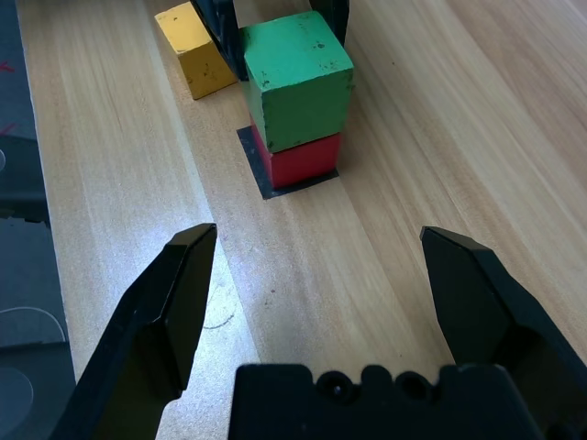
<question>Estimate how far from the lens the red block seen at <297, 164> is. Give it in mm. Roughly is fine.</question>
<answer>202</answer>
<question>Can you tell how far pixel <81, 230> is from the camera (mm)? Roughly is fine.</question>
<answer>207</answer>
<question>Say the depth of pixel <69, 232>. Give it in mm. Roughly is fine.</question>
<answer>207</answer>
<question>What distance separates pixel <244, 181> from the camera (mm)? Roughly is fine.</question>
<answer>220</answer>
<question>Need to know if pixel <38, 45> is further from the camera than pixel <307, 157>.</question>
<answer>yes</answer>
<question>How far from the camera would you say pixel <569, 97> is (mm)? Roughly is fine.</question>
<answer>240</answer>
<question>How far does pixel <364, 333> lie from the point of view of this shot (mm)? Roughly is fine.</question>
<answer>186</answer>
